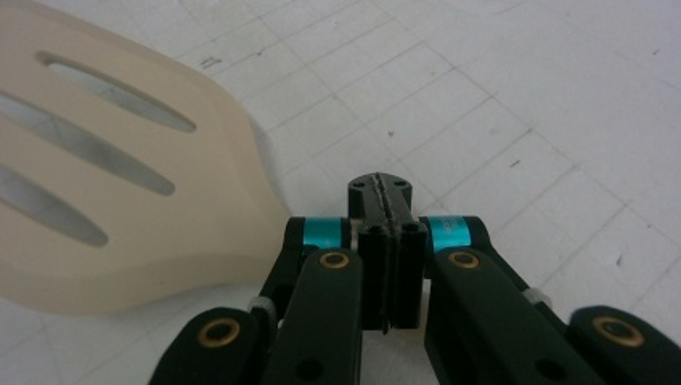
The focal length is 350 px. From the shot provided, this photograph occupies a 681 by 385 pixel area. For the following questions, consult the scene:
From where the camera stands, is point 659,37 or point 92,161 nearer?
point 92,161

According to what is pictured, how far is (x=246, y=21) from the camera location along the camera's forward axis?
15.9cm

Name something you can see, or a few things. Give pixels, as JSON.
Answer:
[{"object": "wooden spatula", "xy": [119, 169]}]

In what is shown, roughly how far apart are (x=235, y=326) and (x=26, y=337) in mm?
88

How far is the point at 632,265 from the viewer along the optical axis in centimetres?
10.5

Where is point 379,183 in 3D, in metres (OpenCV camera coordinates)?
(0.010, -0.002, 0.090)

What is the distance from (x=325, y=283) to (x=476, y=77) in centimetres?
11.6

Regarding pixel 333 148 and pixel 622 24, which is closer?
pixel 333 148

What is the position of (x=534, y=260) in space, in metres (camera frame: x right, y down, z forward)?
(0.059, 0.021, 0.106)

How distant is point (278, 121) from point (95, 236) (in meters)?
0.07

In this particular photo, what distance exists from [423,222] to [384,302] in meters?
0.02

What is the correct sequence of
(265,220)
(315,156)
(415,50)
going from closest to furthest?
(265,220) < (315,156) < (415,50)

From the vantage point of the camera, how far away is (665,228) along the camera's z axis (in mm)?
110

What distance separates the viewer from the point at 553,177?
0.12 meters

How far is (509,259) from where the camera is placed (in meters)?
0.11

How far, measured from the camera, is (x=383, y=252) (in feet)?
0.24

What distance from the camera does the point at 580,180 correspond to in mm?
118

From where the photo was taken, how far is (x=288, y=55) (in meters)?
0.15
